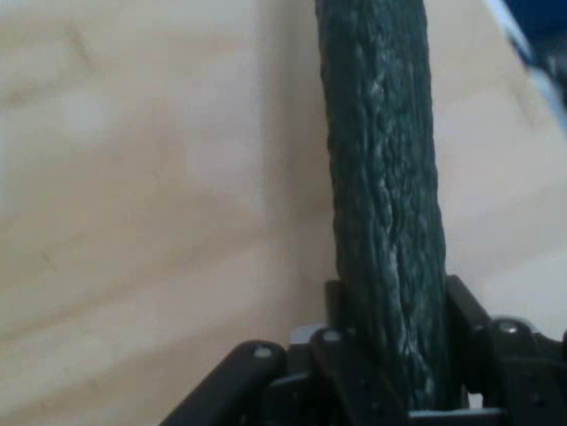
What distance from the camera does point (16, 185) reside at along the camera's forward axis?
23.5cm

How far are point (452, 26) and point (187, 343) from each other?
170mm

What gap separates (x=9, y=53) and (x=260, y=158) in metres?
0.110

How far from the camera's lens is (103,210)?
9.17 inches

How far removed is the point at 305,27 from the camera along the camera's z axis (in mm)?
258

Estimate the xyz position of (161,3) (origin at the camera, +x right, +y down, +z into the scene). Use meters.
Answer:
(-0.051, -0.088, 0.260)

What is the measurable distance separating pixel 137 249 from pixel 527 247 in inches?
5.84

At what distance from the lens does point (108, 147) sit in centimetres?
24.0

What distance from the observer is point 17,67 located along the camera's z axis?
0.817 ft

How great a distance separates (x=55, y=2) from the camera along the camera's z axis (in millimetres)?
258

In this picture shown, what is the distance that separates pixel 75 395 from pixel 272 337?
71mm

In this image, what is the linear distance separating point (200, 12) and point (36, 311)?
0.444ft

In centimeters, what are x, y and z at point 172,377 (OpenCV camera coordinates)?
(-3.9, 5.8, 21.8)

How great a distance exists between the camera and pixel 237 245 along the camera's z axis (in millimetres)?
231

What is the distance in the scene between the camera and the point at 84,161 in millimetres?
238

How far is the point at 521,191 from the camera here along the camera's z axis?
24.5 centimetres

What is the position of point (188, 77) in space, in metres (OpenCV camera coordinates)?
(-0.039, -0.055, 0.250)

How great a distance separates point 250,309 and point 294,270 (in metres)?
0.022
